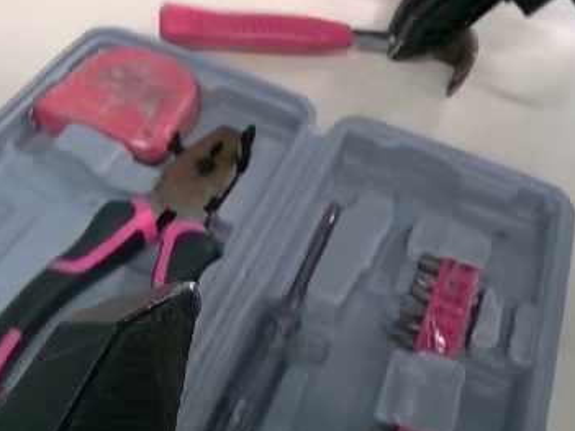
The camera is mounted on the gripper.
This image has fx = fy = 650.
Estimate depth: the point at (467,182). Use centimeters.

29.4 centimeters

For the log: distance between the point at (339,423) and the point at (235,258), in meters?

0.074 meters

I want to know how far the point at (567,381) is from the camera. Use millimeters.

242 millimeters

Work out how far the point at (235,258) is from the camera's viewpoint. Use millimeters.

250 millimeters

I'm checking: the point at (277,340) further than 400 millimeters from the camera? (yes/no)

no

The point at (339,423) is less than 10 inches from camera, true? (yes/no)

yes

